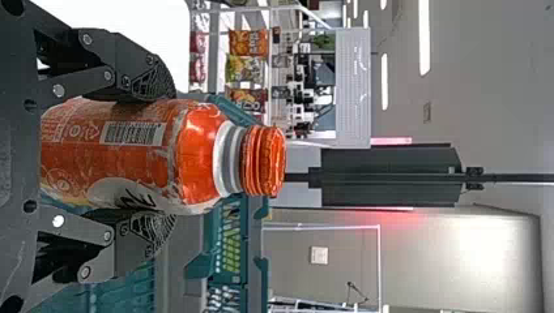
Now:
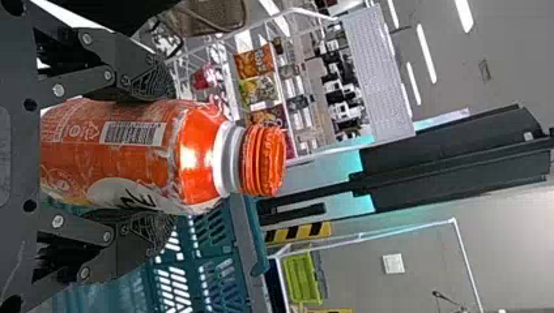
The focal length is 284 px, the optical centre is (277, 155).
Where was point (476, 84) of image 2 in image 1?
[418, 120]
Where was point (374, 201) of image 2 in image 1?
[323, 195]
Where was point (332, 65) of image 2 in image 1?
[300, 67]
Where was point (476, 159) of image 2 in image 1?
[412, 178]
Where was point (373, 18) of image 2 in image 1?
[363, 39]
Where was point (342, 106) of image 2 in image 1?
[299, 108]
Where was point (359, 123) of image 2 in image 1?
[310, 128]
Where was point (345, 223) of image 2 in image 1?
[288, 212]
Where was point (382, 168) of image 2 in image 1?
[337, 169]
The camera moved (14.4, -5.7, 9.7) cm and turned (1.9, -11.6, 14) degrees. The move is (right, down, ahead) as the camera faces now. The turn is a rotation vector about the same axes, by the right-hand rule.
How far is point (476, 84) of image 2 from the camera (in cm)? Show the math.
Match in image 1: (418, 120)
Lens distortion: small
With the camera's turn undone = (418, 120) rotated by (-1.9, 11.6, -14) degrees = (483, 81)
Disparity in x = 483 - 476 = 7 px, too small to triangulate
Depth by eye ≈ 359.5 cm
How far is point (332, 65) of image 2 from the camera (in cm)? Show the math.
Match in image 1: (300, 67)
Lens distortion: small
With the camera's turn undone = (300, 67) rotated by (-1.9, 11.6, -14) degrees = (337, 65)
Disparity in x = 337 - 332 = 5 px, too small to triangulate
Depth by eye ≈ 797.5 cm
